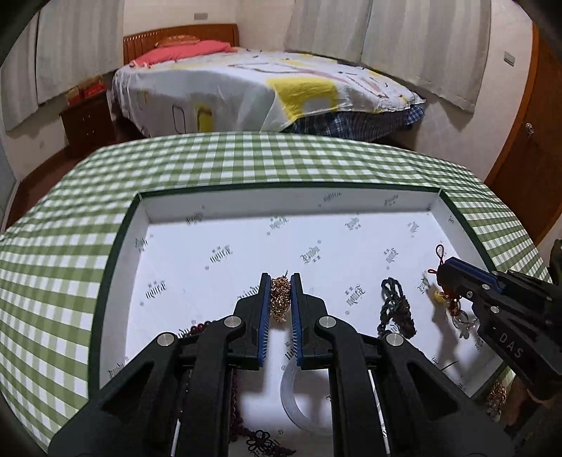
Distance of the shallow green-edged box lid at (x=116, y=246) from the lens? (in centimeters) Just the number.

12.3

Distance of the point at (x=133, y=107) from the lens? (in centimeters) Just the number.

96.3

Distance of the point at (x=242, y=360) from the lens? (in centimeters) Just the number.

6.0

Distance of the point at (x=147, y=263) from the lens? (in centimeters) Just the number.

15.3

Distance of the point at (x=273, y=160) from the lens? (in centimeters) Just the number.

30.5

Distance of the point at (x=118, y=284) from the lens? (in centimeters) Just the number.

11.8

